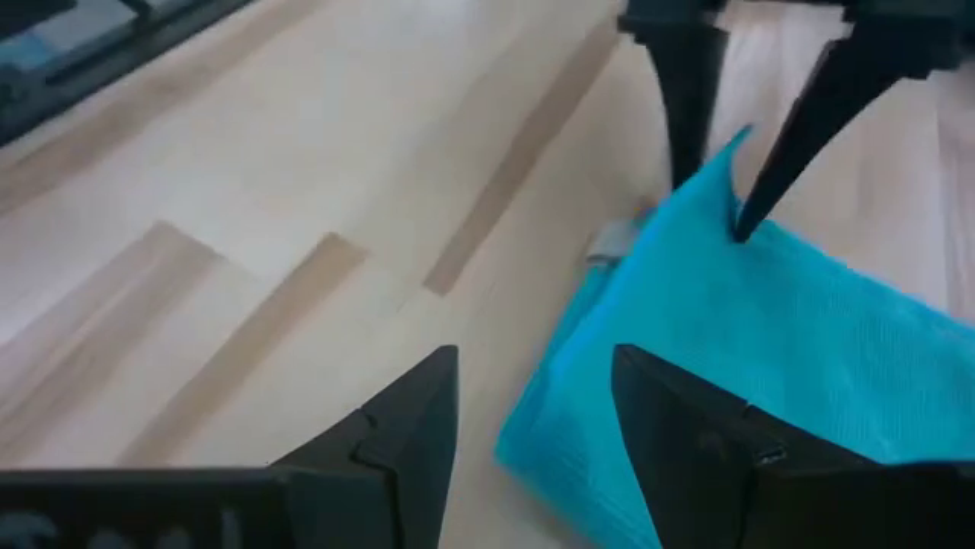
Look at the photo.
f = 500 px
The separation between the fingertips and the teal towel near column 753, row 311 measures 10.7cm.
